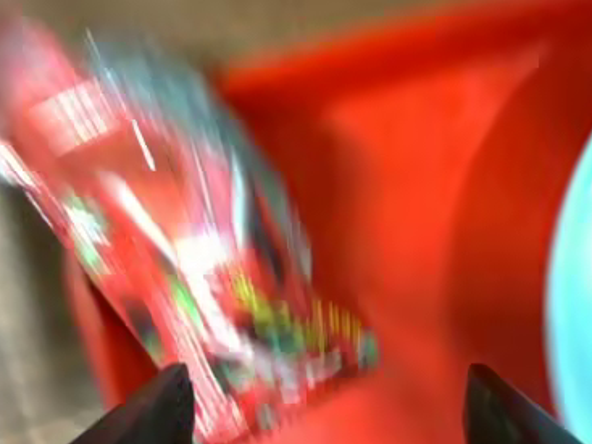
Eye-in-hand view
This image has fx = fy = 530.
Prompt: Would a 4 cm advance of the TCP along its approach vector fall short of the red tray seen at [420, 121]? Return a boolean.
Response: true

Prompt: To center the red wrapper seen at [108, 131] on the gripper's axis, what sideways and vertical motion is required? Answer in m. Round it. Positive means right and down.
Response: (-0.05, -0.04)

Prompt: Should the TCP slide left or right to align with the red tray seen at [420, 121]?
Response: right

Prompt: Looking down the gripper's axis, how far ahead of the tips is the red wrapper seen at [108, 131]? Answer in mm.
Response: 36

